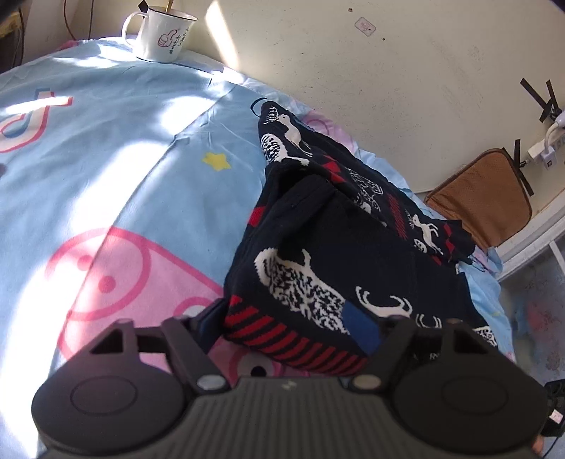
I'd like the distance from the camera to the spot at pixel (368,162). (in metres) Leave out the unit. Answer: 0.458
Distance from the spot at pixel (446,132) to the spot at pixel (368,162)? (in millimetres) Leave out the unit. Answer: 191
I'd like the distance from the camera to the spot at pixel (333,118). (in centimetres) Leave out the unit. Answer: 45.1
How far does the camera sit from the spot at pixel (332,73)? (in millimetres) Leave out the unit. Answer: 386
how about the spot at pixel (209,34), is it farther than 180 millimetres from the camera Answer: yes
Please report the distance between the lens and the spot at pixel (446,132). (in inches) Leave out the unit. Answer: 17.0
